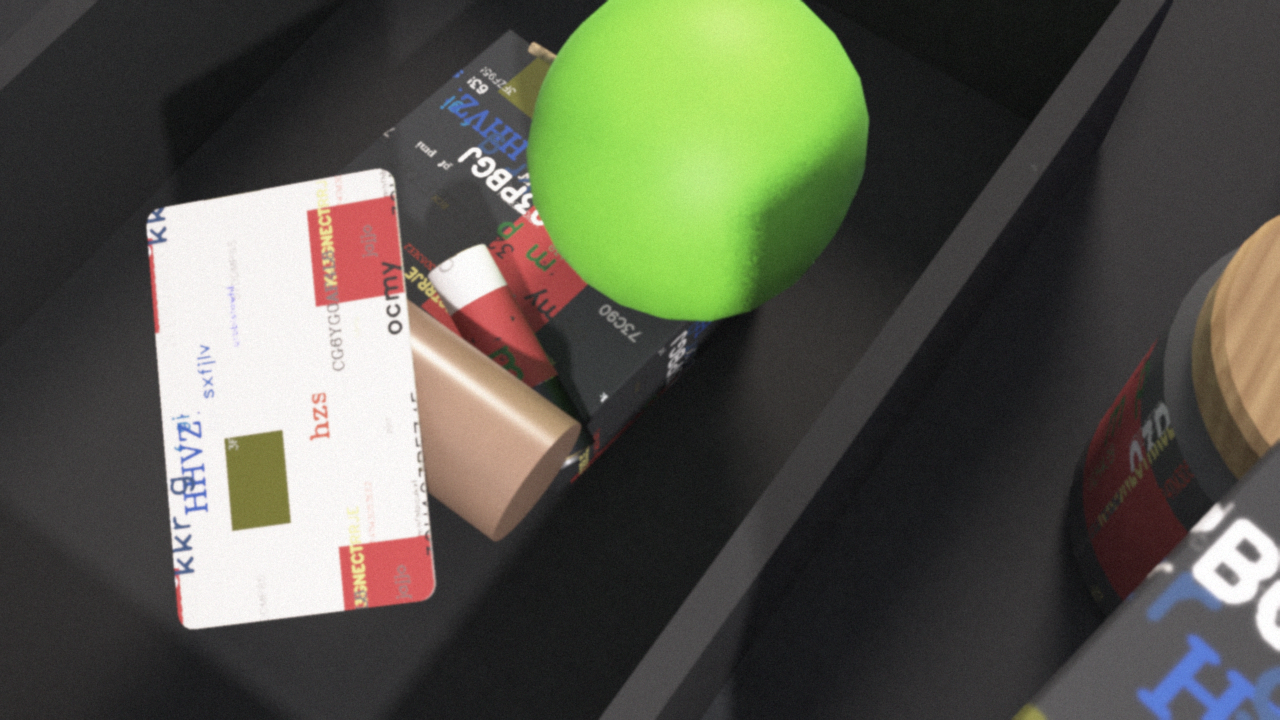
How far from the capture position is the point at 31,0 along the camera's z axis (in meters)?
0.459

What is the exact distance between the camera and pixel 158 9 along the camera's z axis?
1.270 feet

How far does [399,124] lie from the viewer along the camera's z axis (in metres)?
0.405

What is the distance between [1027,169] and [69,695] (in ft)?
0.789

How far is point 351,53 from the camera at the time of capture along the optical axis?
45.0cm

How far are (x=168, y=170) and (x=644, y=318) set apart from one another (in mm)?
137

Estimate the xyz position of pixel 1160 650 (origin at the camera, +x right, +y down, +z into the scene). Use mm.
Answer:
(57, 32, 182)

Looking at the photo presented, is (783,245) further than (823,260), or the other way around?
(823,260)

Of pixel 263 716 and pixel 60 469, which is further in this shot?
pixel 60 469

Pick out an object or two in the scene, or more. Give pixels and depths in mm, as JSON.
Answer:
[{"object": "battery", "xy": [501, 329], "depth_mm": 356}]

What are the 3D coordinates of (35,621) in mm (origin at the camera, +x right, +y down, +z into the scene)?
(-138, 60, 378)

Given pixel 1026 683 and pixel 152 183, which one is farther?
pixel 152 183

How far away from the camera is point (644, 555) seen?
1.277 ft

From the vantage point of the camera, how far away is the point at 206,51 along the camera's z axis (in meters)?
0.414

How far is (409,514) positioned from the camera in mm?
322

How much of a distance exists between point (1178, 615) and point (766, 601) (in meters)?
0.176

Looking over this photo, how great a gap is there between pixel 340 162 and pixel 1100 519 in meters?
0.211

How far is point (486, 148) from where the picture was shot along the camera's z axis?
1.321 feet
